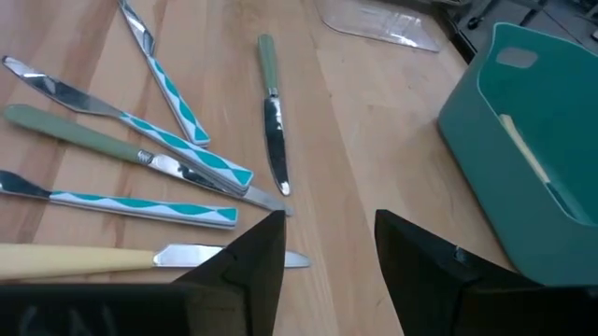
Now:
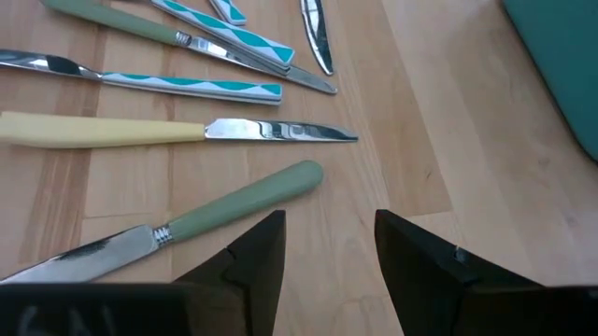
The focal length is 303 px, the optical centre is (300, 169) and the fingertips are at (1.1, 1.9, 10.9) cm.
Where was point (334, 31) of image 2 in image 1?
[293, 153]
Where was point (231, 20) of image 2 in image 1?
[195, 140]
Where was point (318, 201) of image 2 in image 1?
out of view
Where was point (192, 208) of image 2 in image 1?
out of view
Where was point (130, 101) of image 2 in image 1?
[76, 222]
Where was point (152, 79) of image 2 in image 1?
[105, 200]
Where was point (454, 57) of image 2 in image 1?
[401, 177]
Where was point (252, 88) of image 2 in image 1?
[208, 213]
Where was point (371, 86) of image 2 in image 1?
[325, 207]
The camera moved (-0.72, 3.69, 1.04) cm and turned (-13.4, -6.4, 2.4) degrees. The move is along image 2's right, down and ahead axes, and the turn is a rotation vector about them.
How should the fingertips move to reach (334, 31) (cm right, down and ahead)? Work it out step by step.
Match in image 1: (293, 153)
Lens distortion: small
With the camera's turn undone = (293, 153) rotated by (13.4, 6.4, -2.4) degrees = (325, 79)
Disparity in y = 79 − 31 = 48 px
Pixels from centre = 79 − 169 = -90 px
Depth = (focal length × move down − pixels from centre × move ahead) / disparity = (303 × 3.69 − (-90) × 1.04) / 48 = (1118.07 − (-93.6)) / 48 = 1211.67 / 48 = 25.2 cm
Right of the camera = (x − centre x) × depth / focal length = (334 − 300) × 25.2 / 303 = 2.8 cm
Down from the camera = (y − centre y) × depth / focal length = (31 − 169) × 25.2 / 303 = -11.5 cm
From the fingertips = (right, down, depth) − fingertips = (2.8, -11.5, 25.2) − (1.1, 1.9, 10.9) = (1.7, -13.4, 14.3) cm
Would the fingertips close on that exact spot? no
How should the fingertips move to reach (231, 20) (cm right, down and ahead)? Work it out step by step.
Match in image 1: (195, 140)
Lens distortion: small
With the camera's turn undone = (195, 140) rotated by (13.4, 6.4, -2.4) degrees = (225, 72)
Disparity in y = 72 − 20 = 52 px
Pixels from centre = 72 − 169 = -97 px
Depth = (focal length × move down − pixels from centre × move ahead) / disparity = (303 × 3.69 − (-97) × 1.04) / 52 = (1118.07 − (-100.88)) / 52 = 1218.95 / 52 = 23.4 cm
Right of the camera ≈ -5.4 cm
Down from the camera ≈ -11.7 cm
From the fingertips = (right, down, depth) − fingertips = (-5.4, -11.7, 23.4) − (1.1, 1.9, 10.9) = (-6.5, -13.6, 12.5) cm
Would the fingertips close on that exact spot? no
